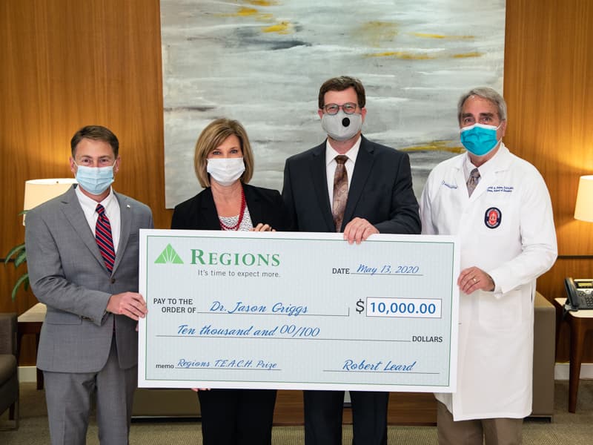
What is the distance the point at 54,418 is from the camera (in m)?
2.29

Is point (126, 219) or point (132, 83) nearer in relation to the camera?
point (126, 219)

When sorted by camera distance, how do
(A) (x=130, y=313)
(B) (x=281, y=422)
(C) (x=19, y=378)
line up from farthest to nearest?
(C) (x=19, y=378)
(B) (x=281, y=422)
(A) (x=130, y=313)

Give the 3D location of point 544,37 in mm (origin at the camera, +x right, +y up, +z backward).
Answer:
(1611, 1202, -4238)

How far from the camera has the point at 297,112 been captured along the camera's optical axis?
4270mm

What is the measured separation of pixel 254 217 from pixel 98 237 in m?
0.56

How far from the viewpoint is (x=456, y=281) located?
88.6 inches

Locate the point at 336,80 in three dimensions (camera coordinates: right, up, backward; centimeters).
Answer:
(15, 54, -250)

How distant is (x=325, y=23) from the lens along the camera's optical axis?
13.8ft

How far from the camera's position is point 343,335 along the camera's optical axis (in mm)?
2291

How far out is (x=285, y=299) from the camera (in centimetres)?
229

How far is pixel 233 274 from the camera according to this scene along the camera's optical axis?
2273mm

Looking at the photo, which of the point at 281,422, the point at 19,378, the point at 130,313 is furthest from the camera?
the point at 19,378

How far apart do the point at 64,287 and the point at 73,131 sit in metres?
2.38

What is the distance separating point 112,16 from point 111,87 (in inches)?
17.6

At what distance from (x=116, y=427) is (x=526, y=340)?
5.26 feet

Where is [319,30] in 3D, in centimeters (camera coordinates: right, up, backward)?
(15, 123, -420)

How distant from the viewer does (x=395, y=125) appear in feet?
14.1

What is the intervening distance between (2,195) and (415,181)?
276 cm

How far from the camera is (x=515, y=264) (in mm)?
2422

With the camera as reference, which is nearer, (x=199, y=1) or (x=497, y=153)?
(x=497, y=153)

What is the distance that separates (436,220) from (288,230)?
0.64 m

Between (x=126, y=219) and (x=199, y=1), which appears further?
(x=199, y=1)
